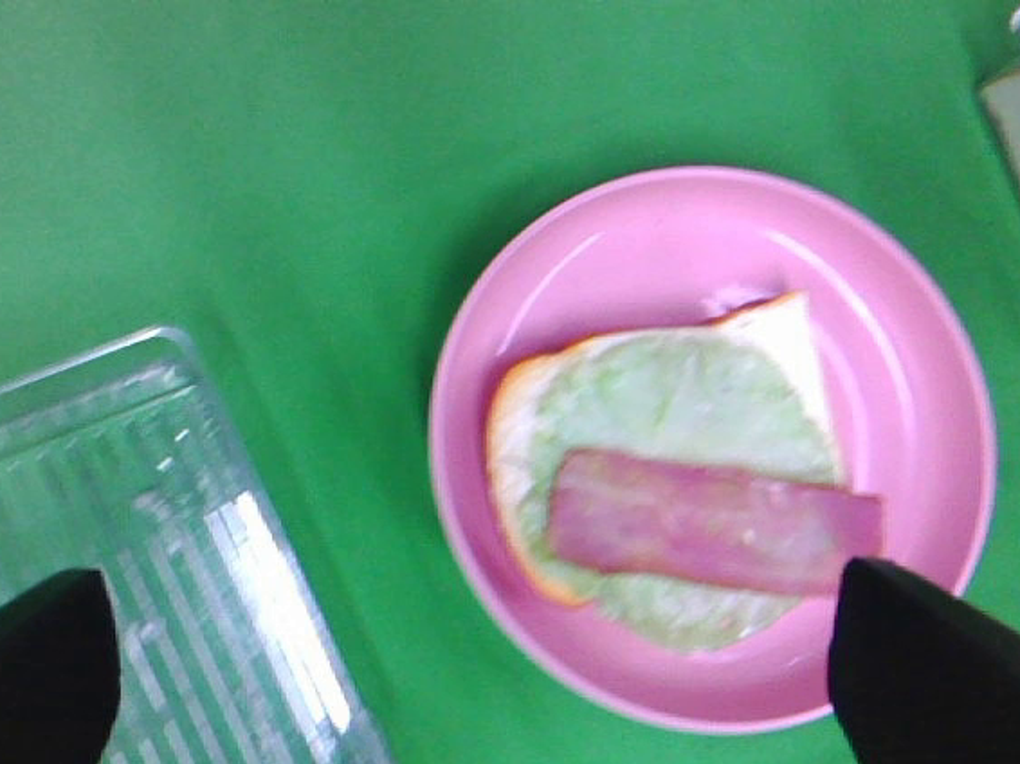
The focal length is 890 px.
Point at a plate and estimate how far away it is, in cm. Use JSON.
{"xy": [664, 247], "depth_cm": 34.8}
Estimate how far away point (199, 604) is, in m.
0.335
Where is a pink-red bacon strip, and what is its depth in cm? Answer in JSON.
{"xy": [727, 527], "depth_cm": 32.6}
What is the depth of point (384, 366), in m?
0.343
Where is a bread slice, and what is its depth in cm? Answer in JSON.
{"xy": [772, 328], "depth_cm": 33.6}
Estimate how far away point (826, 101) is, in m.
0.365
